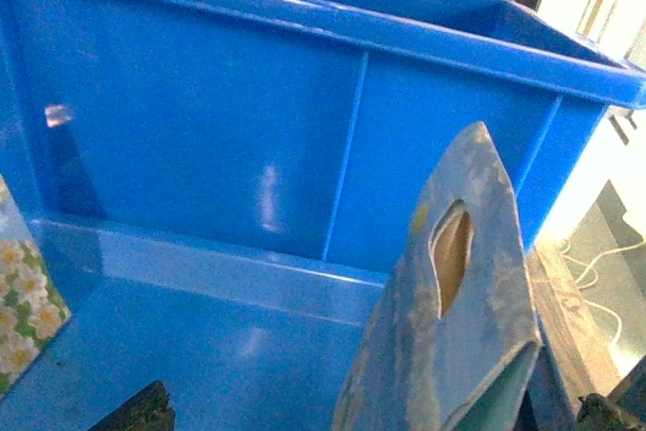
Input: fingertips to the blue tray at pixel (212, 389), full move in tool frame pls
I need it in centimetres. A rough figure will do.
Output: Move the gripper 8 centimetres left, 11 centimetres down and 12 centimetres forward.
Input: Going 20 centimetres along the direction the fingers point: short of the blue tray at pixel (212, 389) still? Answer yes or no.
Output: No.
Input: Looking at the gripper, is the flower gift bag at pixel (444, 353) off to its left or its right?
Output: right
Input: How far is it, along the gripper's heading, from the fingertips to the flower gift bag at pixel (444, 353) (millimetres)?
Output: Something like 12 millimetres.
